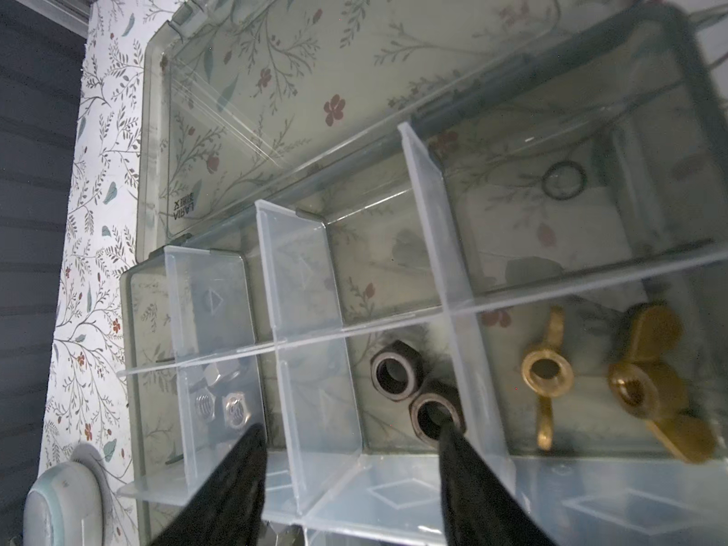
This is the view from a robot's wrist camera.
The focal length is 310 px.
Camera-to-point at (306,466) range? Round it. It's 13cm away.
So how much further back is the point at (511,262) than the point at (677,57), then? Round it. About 6cm further away.
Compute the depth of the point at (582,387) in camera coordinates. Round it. 13cm.
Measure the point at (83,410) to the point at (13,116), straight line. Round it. Estimated: 36cm.
